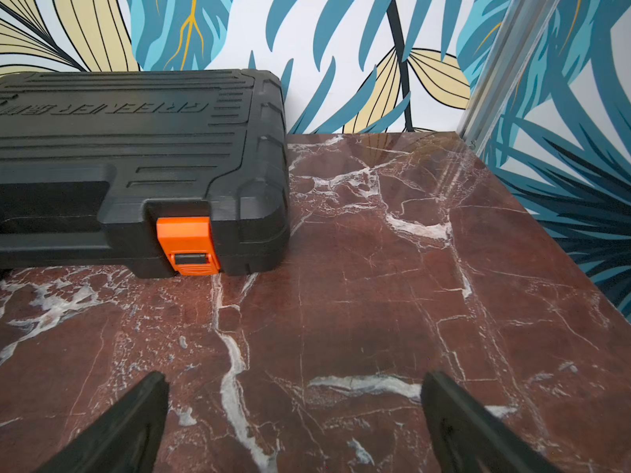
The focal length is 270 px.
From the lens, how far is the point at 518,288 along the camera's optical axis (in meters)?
0.243

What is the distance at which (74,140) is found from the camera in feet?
0.706

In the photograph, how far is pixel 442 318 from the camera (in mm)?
218

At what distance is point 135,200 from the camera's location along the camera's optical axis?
17.2 cm

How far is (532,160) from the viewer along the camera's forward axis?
1.212 ft

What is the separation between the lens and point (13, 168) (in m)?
0.186

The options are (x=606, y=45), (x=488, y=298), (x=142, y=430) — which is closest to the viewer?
(x=142, y=430)

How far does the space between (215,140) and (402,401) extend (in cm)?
23.2

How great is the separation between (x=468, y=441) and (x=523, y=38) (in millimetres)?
455

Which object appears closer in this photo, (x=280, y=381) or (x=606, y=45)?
(x=280, y=381)

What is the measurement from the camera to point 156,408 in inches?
3.34

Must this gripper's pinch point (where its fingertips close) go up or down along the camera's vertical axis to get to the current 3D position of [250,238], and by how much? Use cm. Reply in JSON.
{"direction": "up", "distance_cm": 4.8}

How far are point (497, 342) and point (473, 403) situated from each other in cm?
16.0

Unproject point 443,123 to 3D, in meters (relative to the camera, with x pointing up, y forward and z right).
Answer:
(0.175, 0.456, 0.210)

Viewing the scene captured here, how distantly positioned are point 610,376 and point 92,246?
0.371 metres

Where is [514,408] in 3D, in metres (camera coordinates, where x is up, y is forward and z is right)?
(-0.102, 0.181, 0.125)

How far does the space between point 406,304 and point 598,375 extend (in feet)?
0.418

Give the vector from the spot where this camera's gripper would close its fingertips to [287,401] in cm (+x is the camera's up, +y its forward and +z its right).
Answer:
(-4.9, 7.6, -1.1)

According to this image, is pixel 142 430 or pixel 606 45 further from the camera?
pixel 606 45

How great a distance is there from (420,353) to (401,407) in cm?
3.9

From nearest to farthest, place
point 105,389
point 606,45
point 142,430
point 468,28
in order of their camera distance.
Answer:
point 142,430
point 105,389
point 606,45
point 468,28

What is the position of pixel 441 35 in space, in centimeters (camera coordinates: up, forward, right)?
(25.4, 37.0, 16.8)

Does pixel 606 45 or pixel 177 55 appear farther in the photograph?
pixel 177 55

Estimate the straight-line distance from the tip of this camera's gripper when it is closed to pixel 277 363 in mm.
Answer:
98

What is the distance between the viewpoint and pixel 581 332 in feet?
0.722

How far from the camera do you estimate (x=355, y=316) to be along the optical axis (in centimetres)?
21.3

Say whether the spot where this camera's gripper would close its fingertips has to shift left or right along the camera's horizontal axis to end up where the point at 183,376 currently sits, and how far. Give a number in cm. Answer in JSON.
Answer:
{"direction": "left", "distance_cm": 8.3}
